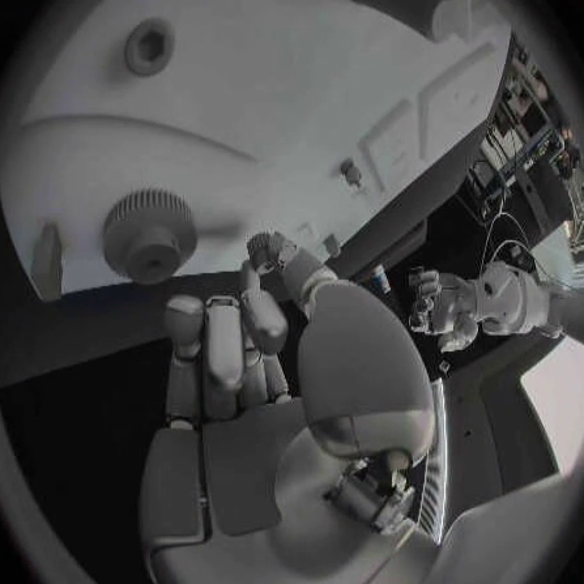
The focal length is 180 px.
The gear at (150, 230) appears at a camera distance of 74 millimetres.
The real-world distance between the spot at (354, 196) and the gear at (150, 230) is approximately 197 millimetres.
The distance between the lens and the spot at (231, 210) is 118 millimetres.
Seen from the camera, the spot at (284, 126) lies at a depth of 78 millimetres.
